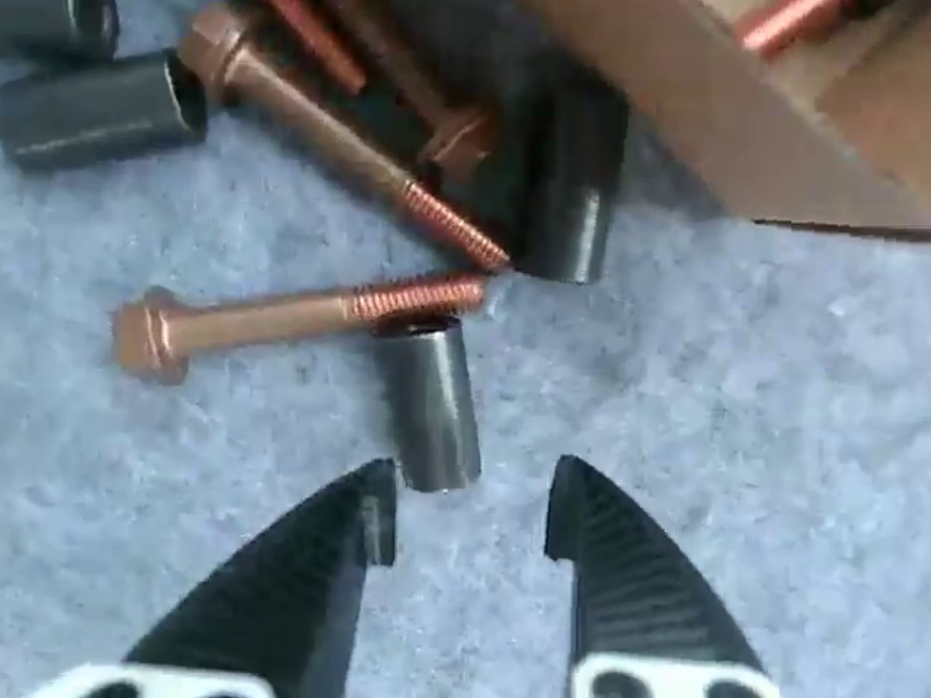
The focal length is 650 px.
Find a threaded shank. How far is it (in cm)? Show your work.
Location: (454, 231)
Endpoints: (405, 194), (504, 268)
Size in the image = √((504 − 405)² + (268 − 194)²) = 124 px
Real size ≈ 2.5 cm
Depth = focal length × real size ÷ size in the image = 650 × 2.5 ÷ 124 = 13.1 cm
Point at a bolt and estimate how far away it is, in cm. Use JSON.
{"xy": [218, 50], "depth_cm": 11.7}
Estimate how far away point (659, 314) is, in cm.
14.5
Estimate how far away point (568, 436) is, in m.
0.15
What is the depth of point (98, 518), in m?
0.15
